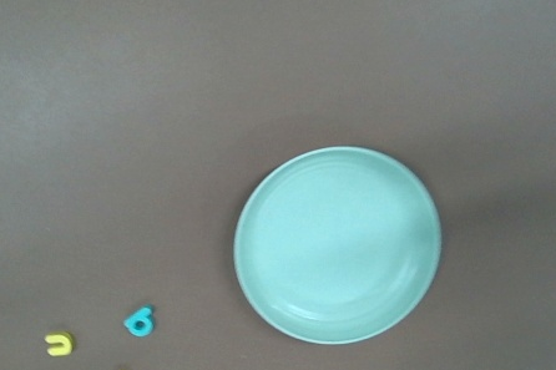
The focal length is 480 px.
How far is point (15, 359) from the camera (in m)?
0.511
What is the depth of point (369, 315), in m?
0.499
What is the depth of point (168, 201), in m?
0.470
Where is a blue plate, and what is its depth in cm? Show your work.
Location: (337, 246)
Edges: (234, 245), (440, 245)
Span in pixels = 440 - 234 = 206 px
Actual span: about 19.9 cm
Depth = focal length * actual span / span in pixels = 480 * 19.9 / 206 = 46.4 cm
